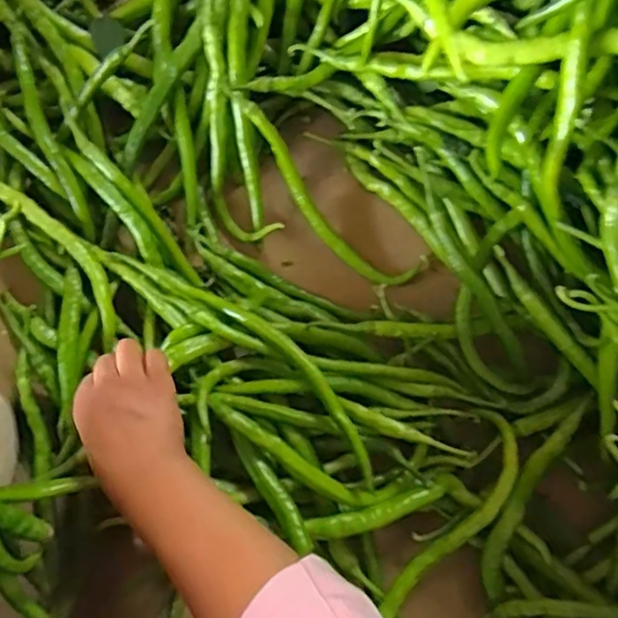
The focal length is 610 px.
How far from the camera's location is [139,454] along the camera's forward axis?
1.334ft

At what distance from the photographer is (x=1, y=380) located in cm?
56.1

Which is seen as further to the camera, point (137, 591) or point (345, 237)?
point (345, 237)

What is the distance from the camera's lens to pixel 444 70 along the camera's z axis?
506 millimetres

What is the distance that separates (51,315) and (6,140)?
165mm

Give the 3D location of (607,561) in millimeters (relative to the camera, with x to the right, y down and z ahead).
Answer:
(260, 219, 546)

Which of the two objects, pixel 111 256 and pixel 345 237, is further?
pixel 345 237

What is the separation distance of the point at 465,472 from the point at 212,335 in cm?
25.9

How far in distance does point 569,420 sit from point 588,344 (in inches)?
2.94

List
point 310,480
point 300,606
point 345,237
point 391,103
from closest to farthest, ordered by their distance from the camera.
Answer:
point 300,606, point 310,480, point 391,103, point 345,237

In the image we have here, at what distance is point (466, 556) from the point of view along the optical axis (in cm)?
55.6

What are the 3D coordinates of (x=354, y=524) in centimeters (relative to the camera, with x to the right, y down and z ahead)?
(3.7, 17.4, 50.2)

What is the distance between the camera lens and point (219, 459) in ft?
1.751

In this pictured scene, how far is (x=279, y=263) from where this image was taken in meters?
0.604

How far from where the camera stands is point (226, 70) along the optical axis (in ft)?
1.761

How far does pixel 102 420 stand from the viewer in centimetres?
41.9

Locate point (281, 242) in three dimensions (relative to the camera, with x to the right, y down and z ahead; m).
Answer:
(-0.027, -0.066, 0.606)

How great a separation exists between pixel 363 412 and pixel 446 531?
125 millimetres

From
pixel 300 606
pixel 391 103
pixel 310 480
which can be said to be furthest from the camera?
pixel 391 103

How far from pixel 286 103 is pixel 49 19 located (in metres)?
0.231

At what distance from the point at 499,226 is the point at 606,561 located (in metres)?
0.307

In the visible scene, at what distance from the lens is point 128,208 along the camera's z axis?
0.550 metres
